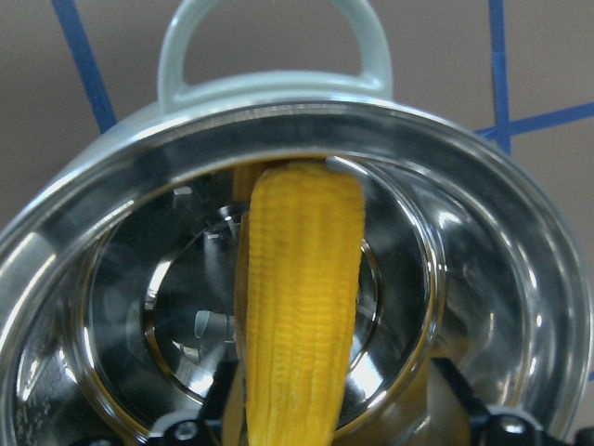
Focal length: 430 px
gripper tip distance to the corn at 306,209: 2.5in.
